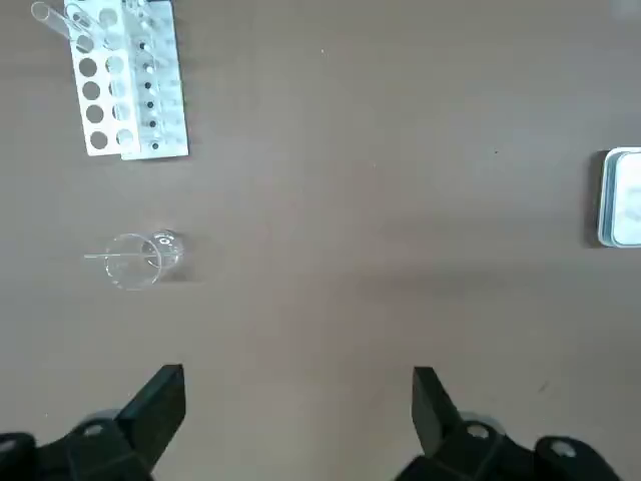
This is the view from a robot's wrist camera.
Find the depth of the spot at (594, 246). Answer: The camera is 0.608 m from the spot at (594, 246).
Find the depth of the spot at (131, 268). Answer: The camera is 0.618 m from the spot at (131, 268).
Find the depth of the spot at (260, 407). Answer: The camera is 0.650 m from the spot at (260, 407).
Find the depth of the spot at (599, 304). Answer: The camera is 0.621 m from the spot at (599, 304).
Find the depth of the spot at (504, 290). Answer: The camera is 0.619 m from the spot at (504, 290).
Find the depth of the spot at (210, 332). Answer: The camera is 0.632 m from the spot at (210, 332).
